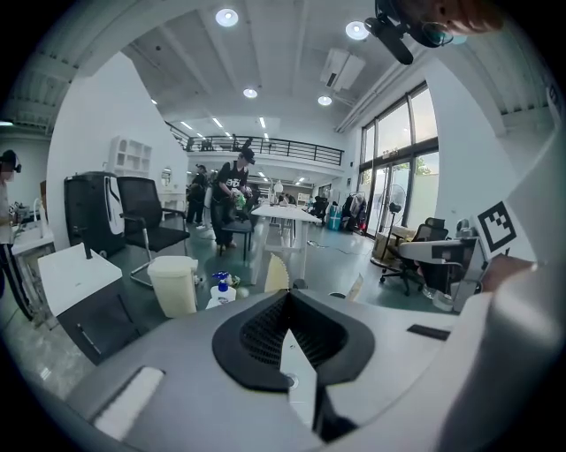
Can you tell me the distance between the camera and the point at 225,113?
488.6cm

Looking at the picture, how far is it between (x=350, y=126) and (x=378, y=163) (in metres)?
2.580

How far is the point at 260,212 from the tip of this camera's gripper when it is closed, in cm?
105.1

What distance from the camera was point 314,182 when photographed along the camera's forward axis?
21.448ft

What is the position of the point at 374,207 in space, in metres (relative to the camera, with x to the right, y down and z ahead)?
(2.930, -0.571, 3.866)

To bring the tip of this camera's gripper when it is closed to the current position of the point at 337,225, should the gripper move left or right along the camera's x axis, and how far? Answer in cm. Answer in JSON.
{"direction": "right", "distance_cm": 186.5}

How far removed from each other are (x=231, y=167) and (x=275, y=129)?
5034 millimetres

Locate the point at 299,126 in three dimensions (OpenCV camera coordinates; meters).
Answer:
(0.664, -4.440, 5.236)

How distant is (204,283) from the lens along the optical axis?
1.091 meters

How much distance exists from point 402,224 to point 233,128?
7.732 metres

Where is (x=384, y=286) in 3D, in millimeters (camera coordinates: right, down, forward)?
(1278, 800, 1391)

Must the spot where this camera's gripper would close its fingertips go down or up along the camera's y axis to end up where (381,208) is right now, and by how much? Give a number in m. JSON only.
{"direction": "up", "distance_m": 0.520}

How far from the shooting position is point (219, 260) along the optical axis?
157.1cm

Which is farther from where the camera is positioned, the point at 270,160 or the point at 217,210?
the point at 270,160

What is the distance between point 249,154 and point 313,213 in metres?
4.159

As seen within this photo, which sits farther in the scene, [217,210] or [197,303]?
[217,210]

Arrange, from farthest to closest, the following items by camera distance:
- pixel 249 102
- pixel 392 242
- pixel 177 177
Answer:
pixel 249 102, pixel 177 177, pixel 392 242

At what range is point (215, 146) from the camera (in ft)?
18.089

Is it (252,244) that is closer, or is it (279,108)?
(252,244)

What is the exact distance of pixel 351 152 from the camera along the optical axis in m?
4.808

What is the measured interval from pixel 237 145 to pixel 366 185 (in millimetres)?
5762

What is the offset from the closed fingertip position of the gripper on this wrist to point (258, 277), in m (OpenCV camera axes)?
(-0.291, 0.529, 1.273)

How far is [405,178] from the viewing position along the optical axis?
2601mm

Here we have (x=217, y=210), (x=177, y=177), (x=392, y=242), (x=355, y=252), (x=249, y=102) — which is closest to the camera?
(x=217, y=210)

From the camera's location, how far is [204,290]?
39.54 inches

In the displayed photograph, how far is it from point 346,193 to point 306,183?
2258 millimetres

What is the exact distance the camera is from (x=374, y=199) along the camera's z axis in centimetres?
390.1
